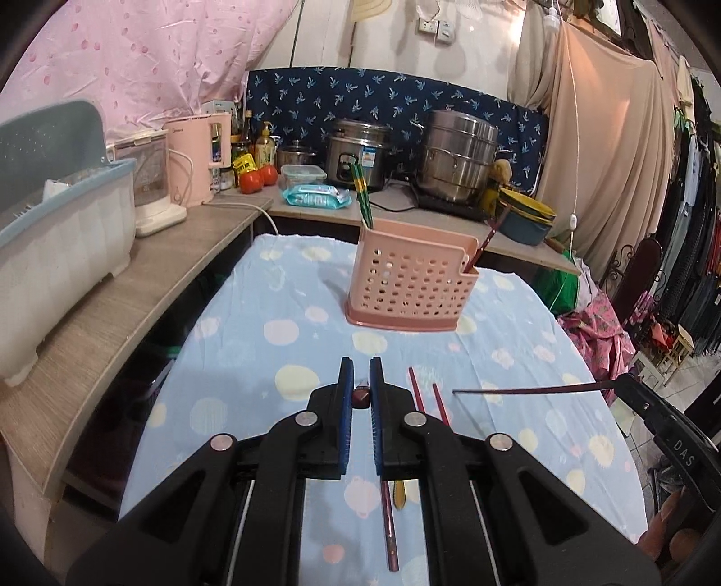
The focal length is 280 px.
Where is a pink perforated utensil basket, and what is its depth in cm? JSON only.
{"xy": [409, 283], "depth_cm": 37.6}
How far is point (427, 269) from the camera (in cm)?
36.5
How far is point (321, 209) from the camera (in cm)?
76.3
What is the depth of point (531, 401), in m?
0.32
